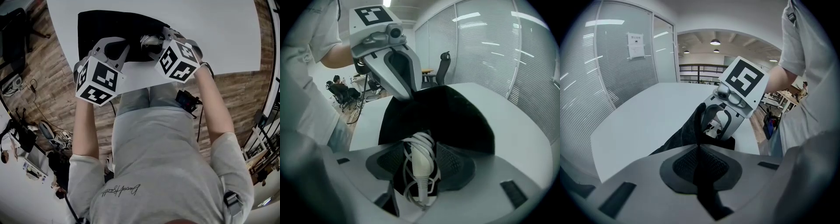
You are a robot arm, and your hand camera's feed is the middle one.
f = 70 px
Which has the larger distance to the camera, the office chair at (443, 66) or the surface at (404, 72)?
office chair at (443, 66)

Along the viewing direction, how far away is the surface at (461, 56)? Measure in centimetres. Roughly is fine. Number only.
91

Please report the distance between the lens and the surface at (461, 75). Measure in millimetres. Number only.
1089

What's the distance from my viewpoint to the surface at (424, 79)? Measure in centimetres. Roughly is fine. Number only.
168

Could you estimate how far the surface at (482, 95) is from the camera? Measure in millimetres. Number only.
342

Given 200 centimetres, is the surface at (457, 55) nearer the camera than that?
Yes.

